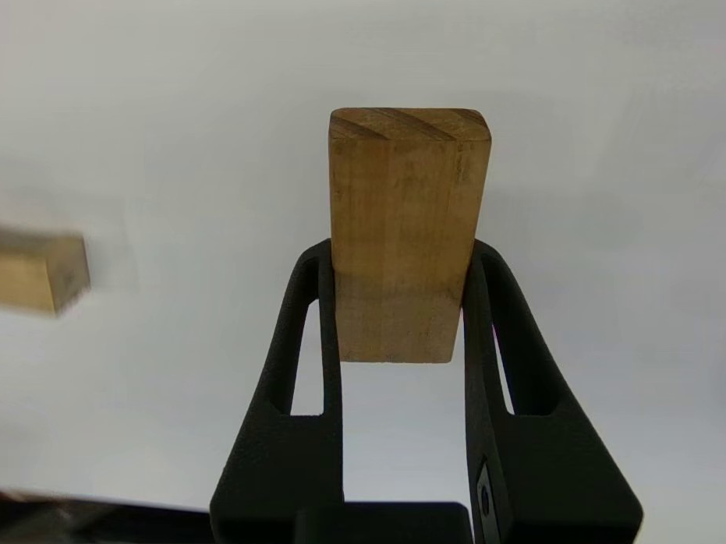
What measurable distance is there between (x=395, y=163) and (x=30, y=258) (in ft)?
0.653

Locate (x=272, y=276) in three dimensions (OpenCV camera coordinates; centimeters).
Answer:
(-4.8, 0.2, 26.2)

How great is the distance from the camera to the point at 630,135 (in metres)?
0.225

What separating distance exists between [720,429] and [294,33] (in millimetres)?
314

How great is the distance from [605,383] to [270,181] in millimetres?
212

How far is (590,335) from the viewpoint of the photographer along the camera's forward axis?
0.270 meters

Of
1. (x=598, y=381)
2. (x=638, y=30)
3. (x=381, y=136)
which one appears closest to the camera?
(x=381, y=136)

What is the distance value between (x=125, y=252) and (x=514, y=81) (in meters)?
0.205

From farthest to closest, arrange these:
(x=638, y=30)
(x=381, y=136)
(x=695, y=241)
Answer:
(x=695, y=241) > (x=638, y=30) > (x=381, y=136)

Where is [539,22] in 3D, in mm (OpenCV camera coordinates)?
(71, -101, 207)

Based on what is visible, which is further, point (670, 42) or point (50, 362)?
point (50, 362)

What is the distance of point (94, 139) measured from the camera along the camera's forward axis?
0.233 metres

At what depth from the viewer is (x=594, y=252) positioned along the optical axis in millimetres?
250

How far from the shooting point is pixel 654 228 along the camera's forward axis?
0.243 m

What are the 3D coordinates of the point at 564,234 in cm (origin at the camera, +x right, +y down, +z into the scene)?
(9.7, -1.8, 24.6)

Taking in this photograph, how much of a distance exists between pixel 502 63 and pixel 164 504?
34.2cm

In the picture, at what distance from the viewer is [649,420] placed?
0.961 ft

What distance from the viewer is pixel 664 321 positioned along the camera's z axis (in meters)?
0.264

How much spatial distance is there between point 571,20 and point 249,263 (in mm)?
181

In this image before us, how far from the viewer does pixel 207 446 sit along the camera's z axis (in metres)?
0.315

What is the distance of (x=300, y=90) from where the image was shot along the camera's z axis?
222 millimetres

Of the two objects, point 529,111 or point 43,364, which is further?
point 43,364

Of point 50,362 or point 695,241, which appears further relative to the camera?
point 50,362
